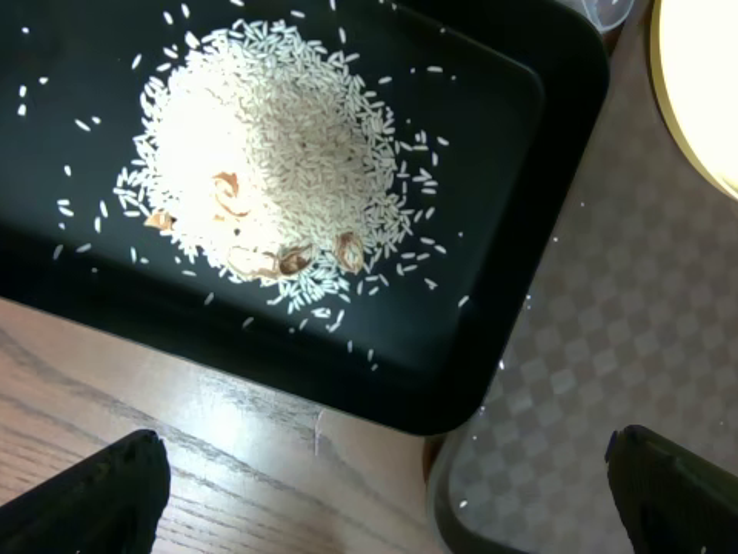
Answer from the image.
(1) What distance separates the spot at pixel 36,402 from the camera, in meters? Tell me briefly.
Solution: The spot at pixel 36,402 sits about 0.234 meters away.
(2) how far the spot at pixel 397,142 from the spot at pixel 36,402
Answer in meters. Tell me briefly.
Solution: Estimated: 0.206 meters.
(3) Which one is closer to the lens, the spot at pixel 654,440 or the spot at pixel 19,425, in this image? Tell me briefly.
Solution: The spot at pixel 654,440, I think.
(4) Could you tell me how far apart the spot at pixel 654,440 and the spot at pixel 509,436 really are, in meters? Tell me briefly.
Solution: It comes to 0.186 meters.
